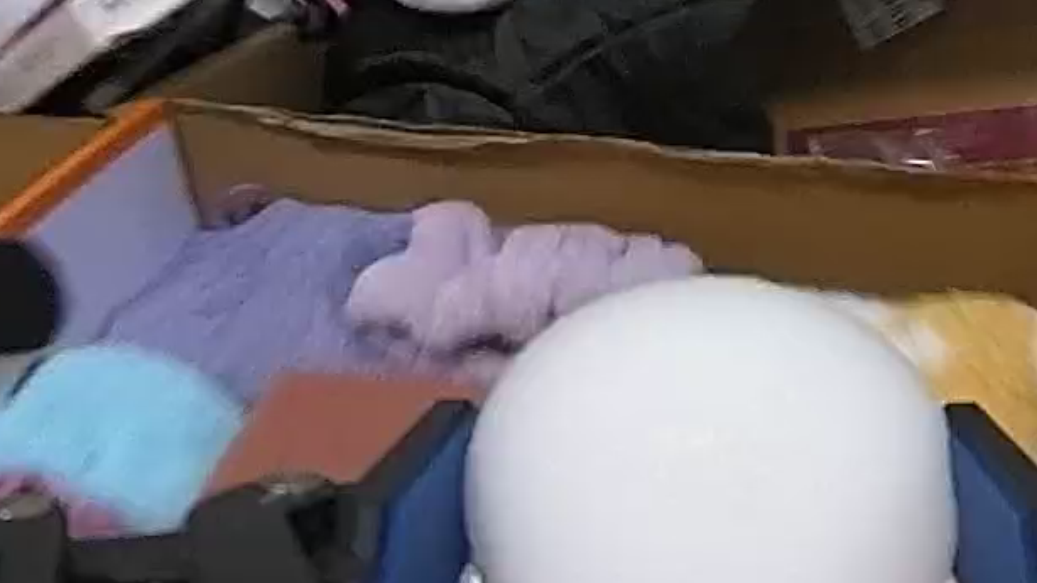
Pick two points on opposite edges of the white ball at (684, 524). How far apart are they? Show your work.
Physical size ~ 4.6 cm
Endpoints: (471, 536), (953, 510)
Size in pixels = sqrt((953 - 471)**2 + (536 - 510)**2) = 483 px
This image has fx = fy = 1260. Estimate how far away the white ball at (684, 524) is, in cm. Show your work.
Depth = focal length * physical size / size in pixels = 1260 * 4.6 / 483 = 12.0 cm
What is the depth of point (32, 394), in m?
0.32
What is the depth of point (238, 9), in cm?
46.3
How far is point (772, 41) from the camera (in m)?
0.58
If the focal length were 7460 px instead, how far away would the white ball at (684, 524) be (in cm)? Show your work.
Depth = focal length * physical size / size in pixels = 7460 * 4.6 / 483 = 71.0 cm
